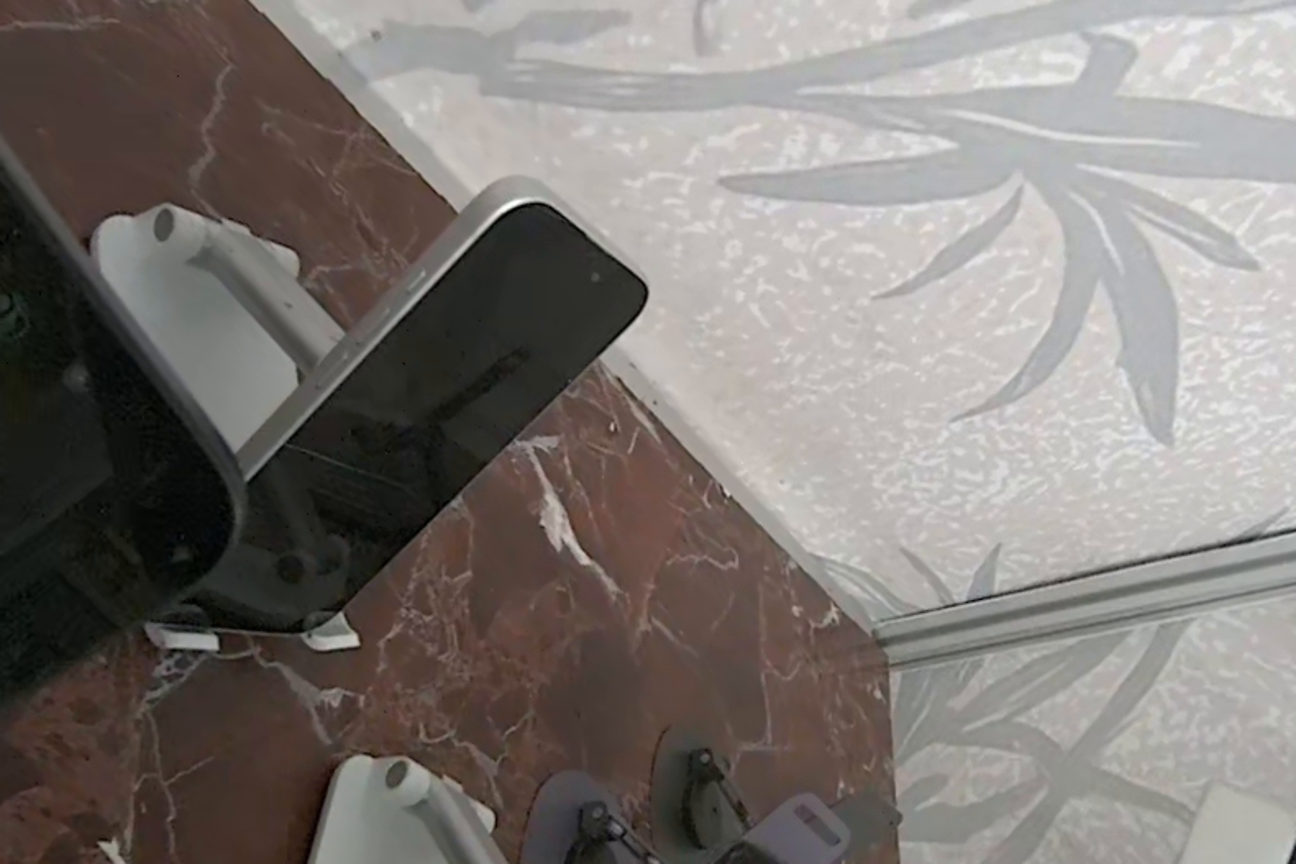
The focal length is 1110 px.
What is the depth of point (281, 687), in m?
0.347
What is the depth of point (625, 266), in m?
0.288
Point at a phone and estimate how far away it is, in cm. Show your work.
Location: (517, 297)
Edges: (202, 613), (584, 231)
Apparent span = sqrt((584 - 202)**2 + (613 - 231)**2) = 540 px
Actual span ~ 14.0 cm
Distance from the camera = focal length * actual span / apparent span = 1110 * 14.0 / 540 = 28.8 cm
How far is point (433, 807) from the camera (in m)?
0.355
